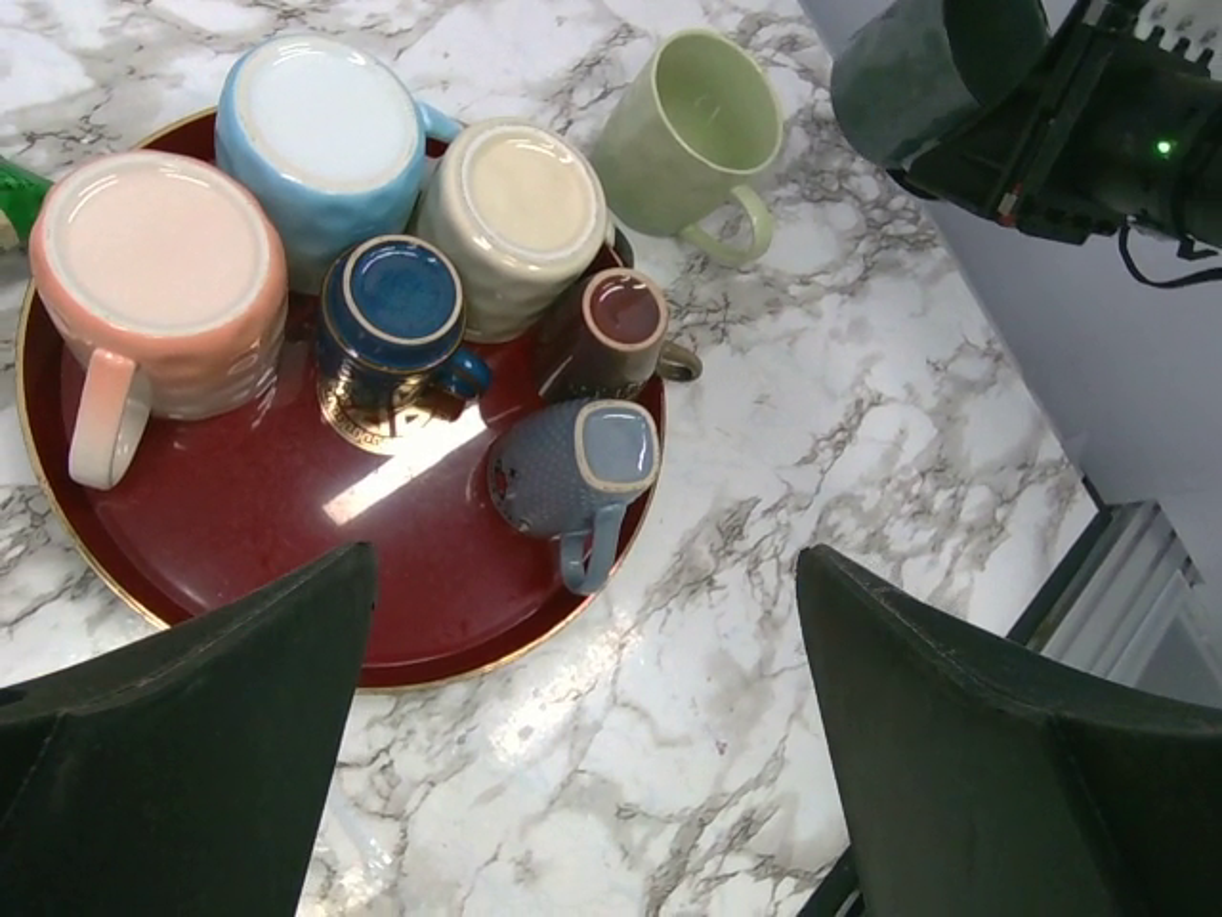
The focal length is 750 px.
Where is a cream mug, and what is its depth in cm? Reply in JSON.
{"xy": [510, 209], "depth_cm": 34.2}
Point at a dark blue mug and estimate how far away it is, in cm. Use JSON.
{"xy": [392, 323], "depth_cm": 31.2}
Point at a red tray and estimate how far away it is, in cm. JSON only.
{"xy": [226, 501], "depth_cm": 34.3}
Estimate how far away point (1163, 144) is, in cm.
29.9
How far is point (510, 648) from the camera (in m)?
0.369
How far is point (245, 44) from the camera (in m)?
0.391
